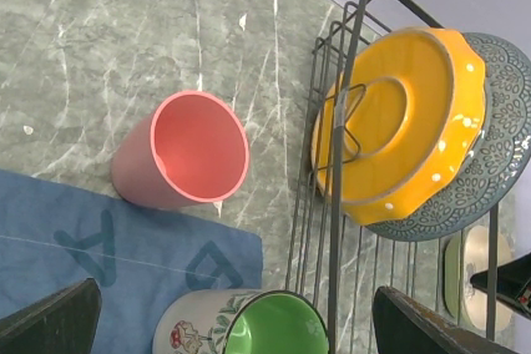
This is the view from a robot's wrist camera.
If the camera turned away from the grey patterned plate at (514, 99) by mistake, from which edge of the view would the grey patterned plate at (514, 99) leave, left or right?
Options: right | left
right
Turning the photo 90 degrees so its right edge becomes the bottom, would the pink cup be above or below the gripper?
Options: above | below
above
